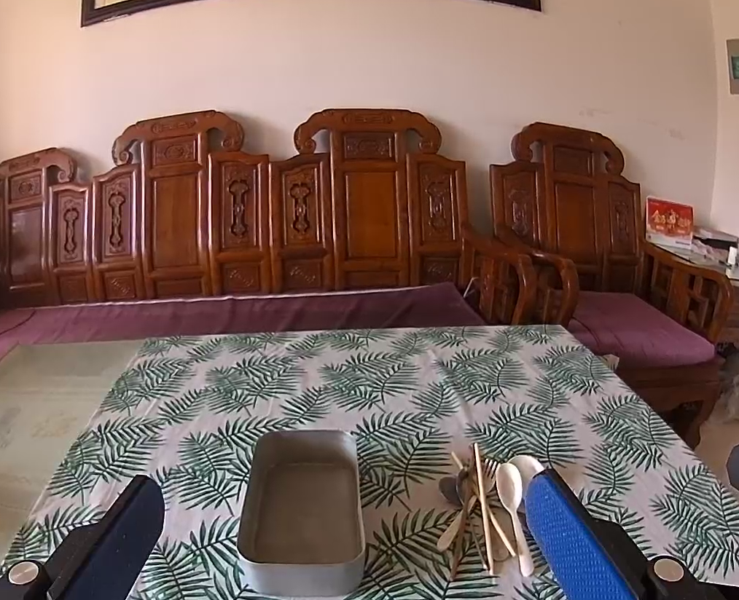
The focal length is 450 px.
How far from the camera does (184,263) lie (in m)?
1.506

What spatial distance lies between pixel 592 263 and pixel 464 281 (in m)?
0.561

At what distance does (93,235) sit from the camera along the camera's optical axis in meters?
1.463

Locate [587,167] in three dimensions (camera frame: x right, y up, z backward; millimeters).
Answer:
(863, 546, -1584)

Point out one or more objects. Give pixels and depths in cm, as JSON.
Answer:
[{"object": "empty grey metal tin", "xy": [302, 515], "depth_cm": 45.5}, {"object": "leaf-print tablecloth", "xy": [419, 395], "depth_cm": 71.0}, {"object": "carved wooden sofa", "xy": [229, 234], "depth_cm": 151.3}]

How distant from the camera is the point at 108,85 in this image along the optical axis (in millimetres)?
1376

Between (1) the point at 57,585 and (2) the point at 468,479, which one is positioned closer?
(1) the point at 57,585

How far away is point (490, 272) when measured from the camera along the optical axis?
130.6cm

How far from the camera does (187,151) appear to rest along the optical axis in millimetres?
1461

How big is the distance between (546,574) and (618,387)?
18.49 inches

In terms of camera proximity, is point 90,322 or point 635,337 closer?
point 635,337

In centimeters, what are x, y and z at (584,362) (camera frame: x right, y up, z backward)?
(43.7, -11.6, -82.8)

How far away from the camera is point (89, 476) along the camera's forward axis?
482mm

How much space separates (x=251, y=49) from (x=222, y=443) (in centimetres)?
141.4

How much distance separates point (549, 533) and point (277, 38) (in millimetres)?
1702

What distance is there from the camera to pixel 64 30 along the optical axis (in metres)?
1.262

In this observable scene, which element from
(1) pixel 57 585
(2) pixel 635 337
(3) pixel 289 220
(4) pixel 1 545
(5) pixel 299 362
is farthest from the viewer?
(3) pixel 289 220

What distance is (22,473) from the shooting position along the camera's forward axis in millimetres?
461
